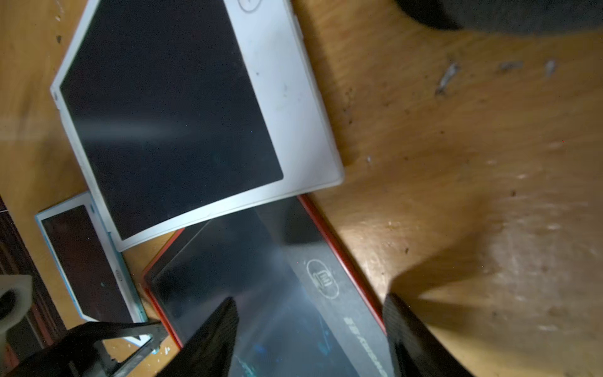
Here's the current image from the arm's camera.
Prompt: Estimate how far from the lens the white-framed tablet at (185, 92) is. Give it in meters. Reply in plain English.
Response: Maybe 0.113m.

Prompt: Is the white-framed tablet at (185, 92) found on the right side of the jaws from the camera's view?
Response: No

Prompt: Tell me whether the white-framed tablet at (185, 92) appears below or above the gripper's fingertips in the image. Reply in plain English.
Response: In the image, the white-framed tablet at (185, 92) is above the gripper's fingertips.

